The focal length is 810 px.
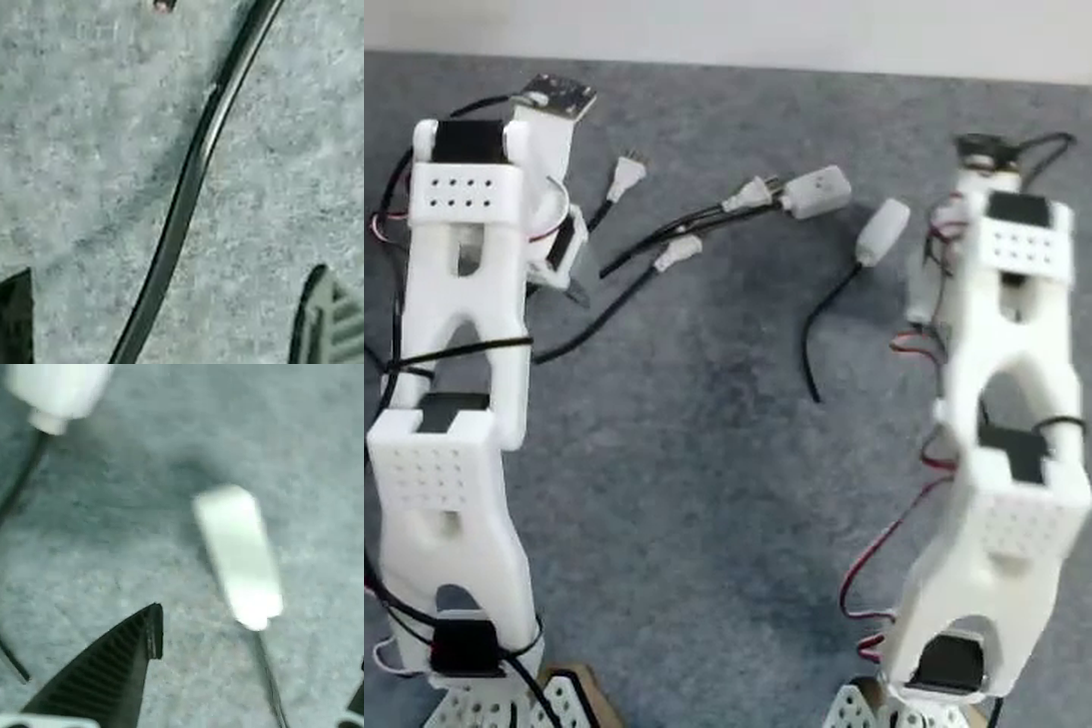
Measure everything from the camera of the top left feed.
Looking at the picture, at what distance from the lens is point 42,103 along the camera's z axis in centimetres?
17.4

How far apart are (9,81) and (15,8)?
16mm

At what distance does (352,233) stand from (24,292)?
92 mm

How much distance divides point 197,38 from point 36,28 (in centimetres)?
3.4

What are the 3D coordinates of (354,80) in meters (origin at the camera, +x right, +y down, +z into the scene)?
(0.036, -0.021, 0.177)

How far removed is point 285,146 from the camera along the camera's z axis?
0.595 feet

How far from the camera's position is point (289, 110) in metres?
0.18

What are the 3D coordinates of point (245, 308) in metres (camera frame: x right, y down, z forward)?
(0.015, 0.030, 0.194)

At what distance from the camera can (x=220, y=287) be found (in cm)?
19.2

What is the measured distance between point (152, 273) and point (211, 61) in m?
0.05

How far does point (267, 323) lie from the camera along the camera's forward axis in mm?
196

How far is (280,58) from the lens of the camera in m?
0.17

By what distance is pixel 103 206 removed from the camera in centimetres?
18.3

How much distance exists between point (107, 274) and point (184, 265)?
0.71 inches

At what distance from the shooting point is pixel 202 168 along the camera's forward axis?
0.586 feet

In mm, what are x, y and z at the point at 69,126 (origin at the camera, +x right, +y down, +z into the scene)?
(-24, -12, 176)

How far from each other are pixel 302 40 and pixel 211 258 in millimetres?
53

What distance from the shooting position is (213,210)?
0.607ft
